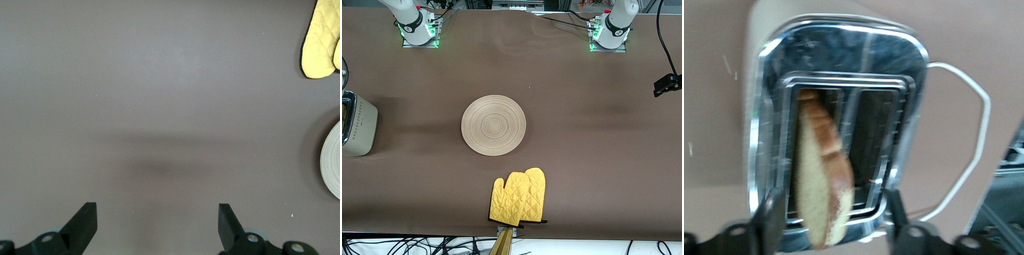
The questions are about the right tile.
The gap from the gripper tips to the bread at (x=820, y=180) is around 5.4 cm.
